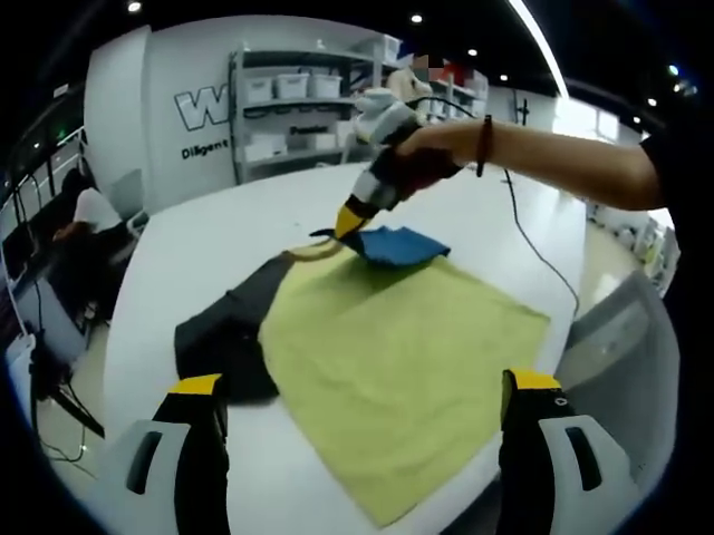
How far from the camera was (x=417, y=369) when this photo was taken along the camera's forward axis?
0.247 meters

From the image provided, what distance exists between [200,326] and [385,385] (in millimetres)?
262

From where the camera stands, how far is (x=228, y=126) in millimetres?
1900

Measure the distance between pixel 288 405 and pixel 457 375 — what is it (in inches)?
7.44

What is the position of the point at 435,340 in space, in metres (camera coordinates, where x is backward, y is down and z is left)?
(-0.281, 0.093, -0.093)

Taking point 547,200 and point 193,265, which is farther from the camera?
point 547,200

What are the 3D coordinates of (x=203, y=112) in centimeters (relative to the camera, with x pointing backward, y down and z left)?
(-163.6, -160.3, 163.5)

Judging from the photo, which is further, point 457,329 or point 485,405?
point 457,329

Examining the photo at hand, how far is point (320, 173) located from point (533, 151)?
99.3 cm

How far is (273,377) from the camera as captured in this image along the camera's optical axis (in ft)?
0.747

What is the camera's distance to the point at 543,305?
0.324 meters

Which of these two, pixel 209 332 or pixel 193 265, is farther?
pixel 193 265

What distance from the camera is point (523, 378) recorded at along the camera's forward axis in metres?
0.077

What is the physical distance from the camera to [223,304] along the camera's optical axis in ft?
1.046

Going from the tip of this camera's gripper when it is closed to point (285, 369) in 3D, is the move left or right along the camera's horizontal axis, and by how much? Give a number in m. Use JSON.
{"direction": "left", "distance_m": 0.084}

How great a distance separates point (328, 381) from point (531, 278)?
16.68 inches

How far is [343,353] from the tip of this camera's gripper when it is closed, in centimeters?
14.9

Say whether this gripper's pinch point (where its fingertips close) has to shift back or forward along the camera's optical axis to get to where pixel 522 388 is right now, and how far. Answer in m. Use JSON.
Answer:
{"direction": "back", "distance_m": 0.054}

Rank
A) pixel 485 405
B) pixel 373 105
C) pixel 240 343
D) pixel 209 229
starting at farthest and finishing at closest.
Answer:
pixel 209 229, pixel 240 343, pixel 373 105, pixel 485 405

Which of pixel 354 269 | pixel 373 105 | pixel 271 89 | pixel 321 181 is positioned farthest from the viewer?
pixel 271 89

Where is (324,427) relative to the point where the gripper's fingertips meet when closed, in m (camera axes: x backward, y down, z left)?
(-0.064, 0.104, 0.034)

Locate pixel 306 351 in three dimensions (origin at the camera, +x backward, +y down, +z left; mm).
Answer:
(-262, 99, 66)

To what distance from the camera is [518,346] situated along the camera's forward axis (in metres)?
0.262

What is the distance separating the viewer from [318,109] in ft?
8.070

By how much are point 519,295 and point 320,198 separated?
0.612 metres

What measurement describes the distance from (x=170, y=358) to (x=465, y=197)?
3.108ft

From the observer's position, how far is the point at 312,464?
0.156 meters
